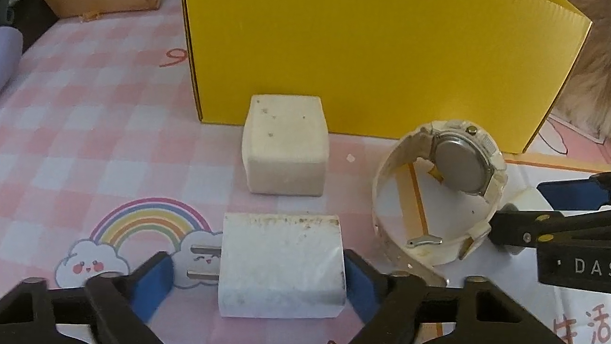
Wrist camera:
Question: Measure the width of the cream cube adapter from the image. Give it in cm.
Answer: 4.5 centimeters.

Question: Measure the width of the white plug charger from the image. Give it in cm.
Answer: 4.9 centimeters.

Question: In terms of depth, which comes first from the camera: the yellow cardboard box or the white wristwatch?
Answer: The yellow cardboard box.

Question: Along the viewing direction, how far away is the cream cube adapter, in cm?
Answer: 17.7 centimeters.

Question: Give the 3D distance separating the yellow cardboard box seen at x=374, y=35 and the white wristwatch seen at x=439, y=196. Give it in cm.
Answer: 10.0 centimeters.

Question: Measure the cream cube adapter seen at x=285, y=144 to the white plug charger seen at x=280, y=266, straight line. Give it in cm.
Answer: 6.7 centimeters.

